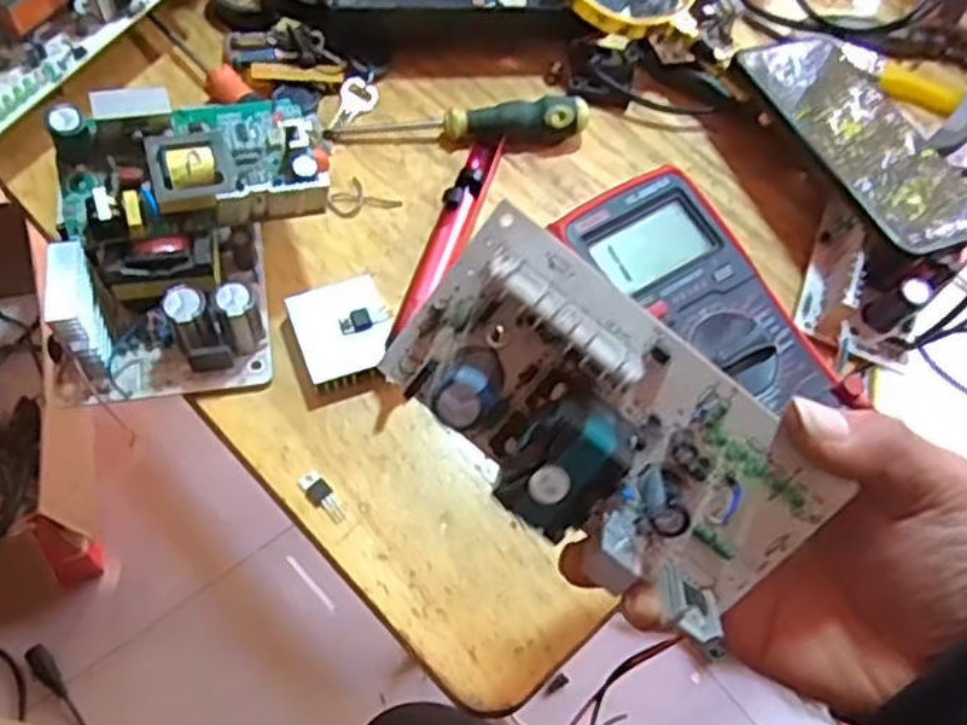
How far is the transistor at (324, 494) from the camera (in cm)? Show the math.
Edge pixels: (302, 476), (345, 519)
Real size parallel to the image plane ≈ 3.0 cm
Size in pixels = sqrt((345 - 302)^2 + (519 - 476)^2) = 61 px
Focal length ≈ 850 px
Depth = focal length * real size / size in pixels = 850 * 3.0 / 61 = 41.8 cm
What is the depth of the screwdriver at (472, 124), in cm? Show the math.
Edge pixels: (331, 141), (587, 104)
Real size parallel to the image plane ≈ 15.4 cm
Size in pixels = sqrt((587 - 331)^2 + (141 - 104)^2) = 259 px
Depth = focal length * real size / size in pixels = 850 * 15.4 / 259 = 50.5 cm
